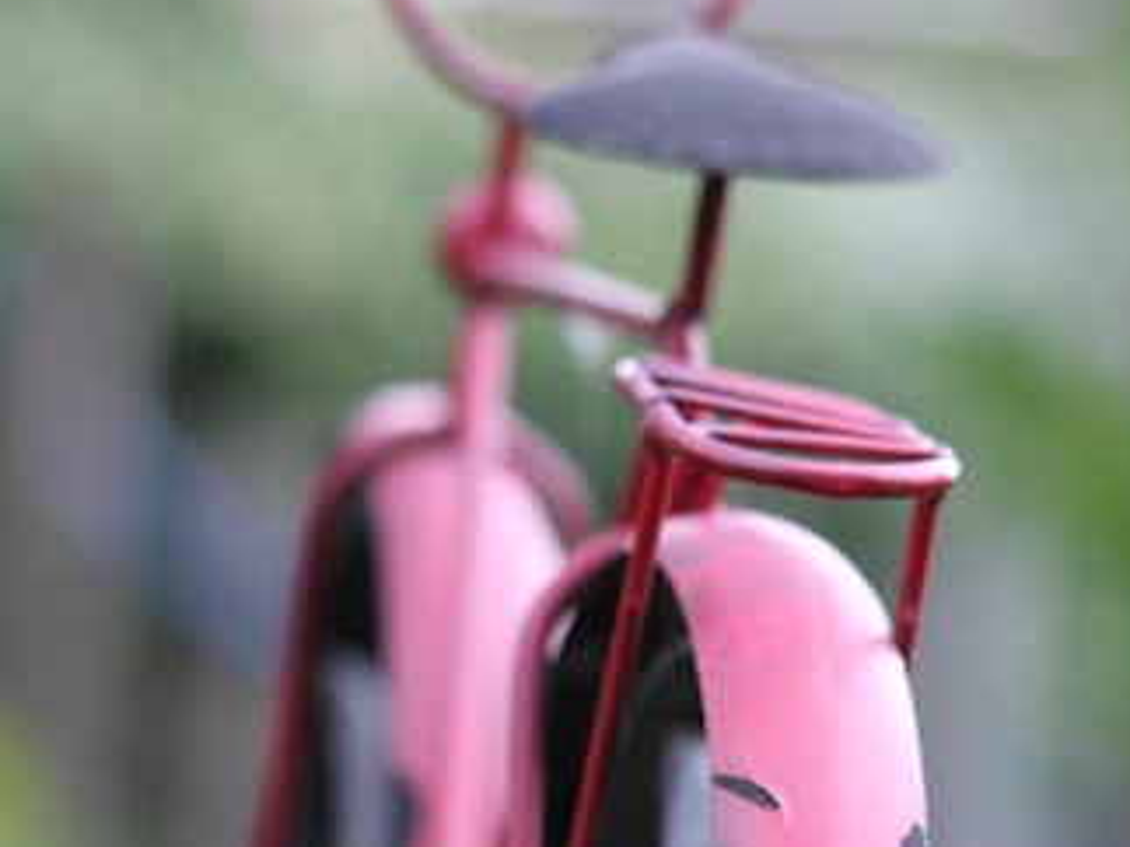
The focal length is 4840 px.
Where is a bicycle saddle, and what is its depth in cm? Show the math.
Position in the image: (725, 117)
Endpoints: (530, 103), (939, 152)
Size in the image = √((939 − 530)² + (152 − 103)²) = 412 px
True size ≈ 4.5 cm
Depth = focal length × true size ÷ size in the image = 4840 × 4.5 ÷ 412 = 52.9 cm
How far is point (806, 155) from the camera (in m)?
0.532
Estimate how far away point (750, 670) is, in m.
0.494
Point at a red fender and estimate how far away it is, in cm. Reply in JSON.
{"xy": [456, 792], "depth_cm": 62.5}
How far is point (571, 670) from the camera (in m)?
0.552
